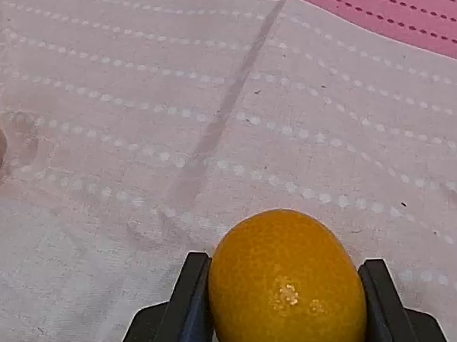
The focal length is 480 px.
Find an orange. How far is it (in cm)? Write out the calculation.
Position in the image: (284, 282)
Edge pixels: (209, 297), (364, 297)
Span in pixels = 364 - 209 = 155 px
Actual span ≈ 3.4 cm
Depth = focal length * actual span / span in pixels = 480 * 3.4 / 155 = 10.5 cm
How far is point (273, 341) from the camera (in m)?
0.092
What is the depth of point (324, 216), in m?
0.139
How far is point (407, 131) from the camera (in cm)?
16.6
